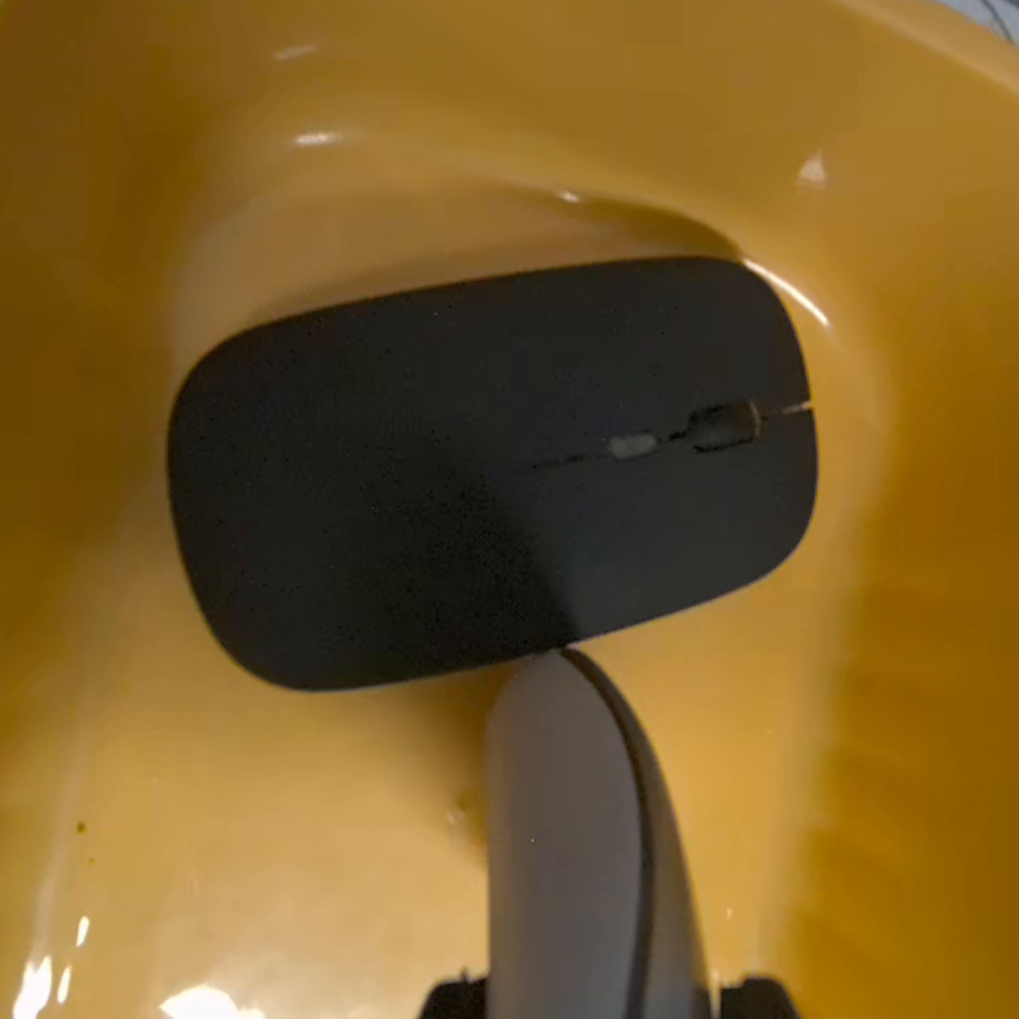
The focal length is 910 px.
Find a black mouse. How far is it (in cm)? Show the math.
Location: (494, 467)
Opposite edges: (176, 532), (810, 409)
Size in pixels = sqrt((810 - 176)^2 + (532 - 409)^2) = 646 px
True size: about 10.6 cm
Distance = focal length * true size / size in pixels = 910 * 10.6 / 646 = 14.9 cm
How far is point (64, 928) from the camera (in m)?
0.146
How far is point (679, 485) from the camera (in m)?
0.152
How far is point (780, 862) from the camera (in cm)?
18.0
